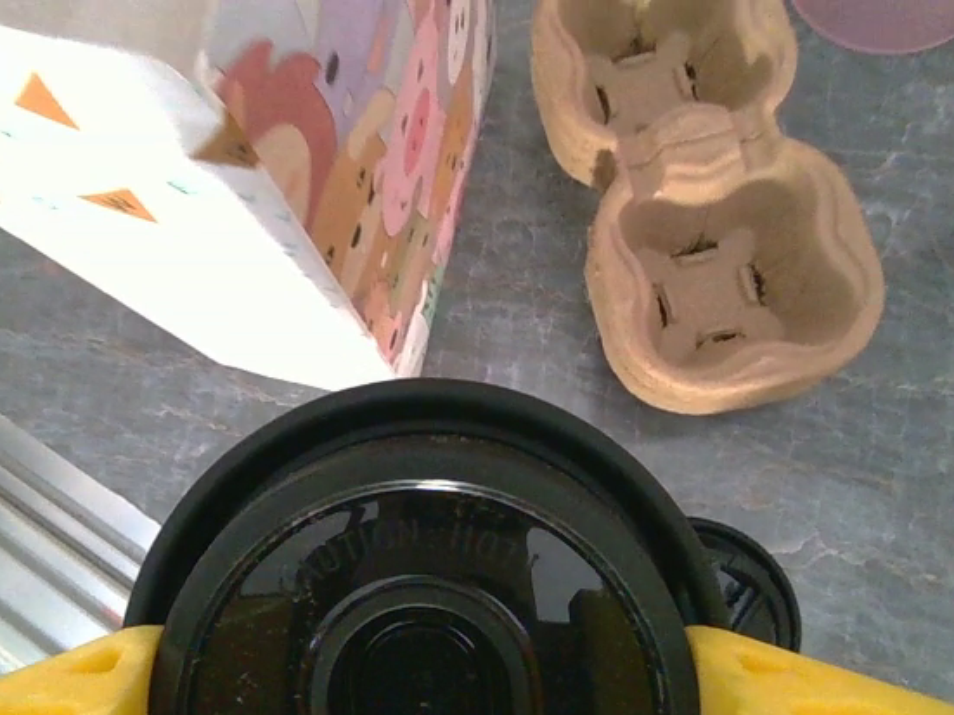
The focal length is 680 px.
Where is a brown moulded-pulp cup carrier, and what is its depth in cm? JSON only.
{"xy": [736, 277], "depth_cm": 30.5}
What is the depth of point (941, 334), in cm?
32.7
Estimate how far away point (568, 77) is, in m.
0.296
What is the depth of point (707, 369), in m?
0.261
